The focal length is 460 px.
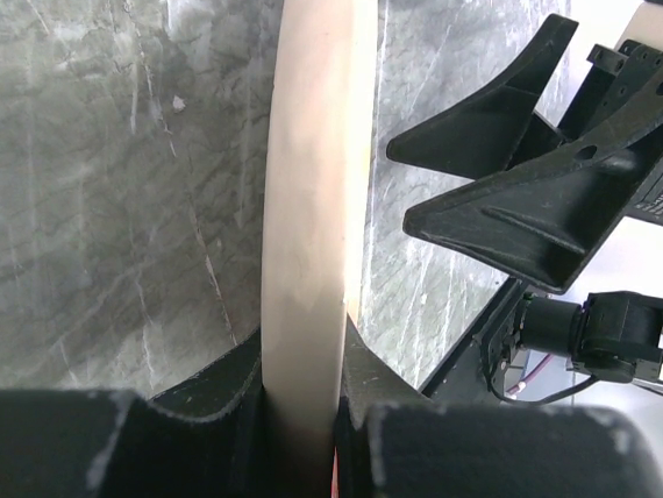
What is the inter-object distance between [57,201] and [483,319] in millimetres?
418

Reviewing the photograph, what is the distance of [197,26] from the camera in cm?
18.6

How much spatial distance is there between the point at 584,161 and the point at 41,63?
0.653ft

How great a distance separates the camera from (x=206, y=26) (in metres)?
0.19

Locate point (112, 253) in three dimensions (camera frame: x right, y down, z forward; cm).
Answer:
(-8.2, 0.2, 16.9)

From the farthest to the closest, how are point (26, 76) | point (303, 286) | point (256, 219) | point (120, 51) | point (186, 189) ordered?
point (256, 219) → point (186, 189) → point (120, 51) → point (26, 76) → point (303, 286)

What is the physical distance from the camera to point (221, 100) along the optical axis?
0.20 m

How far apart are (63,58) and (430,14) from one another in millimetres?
255

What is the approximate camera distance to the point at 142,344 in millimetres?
182

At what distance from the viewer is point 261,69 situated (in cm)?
21.3

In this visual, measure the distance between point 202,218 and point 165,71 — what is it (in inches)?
2.36

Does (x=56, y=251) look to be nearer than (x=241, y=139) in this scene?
Yes

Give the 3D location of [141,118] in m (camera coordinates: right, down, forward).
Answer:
(-0.072, -0.049, 0.172)

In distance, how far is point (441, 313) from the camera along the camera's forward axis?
1.283 feet

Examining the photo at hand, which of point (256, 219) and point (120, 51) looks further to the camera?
point (256, 219)

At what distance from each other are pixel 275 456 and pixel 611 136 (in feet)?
0.57

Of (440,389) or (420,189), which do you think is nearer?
(420,189)

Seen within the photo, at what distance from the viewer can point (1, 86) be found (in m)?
0.14

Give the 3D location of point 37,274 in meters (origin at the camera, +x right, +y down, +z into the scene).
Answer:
(-0.099, 0.008, 0.150)

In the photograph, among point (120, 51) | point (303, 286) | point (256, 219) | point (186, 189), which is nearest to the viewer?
point (303, 286)

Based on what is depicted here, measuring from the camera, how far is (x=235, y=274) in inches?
8.48

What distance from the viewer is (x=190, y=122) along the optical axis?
18.8 cm

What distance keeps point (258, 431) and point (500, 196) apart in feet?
0.52
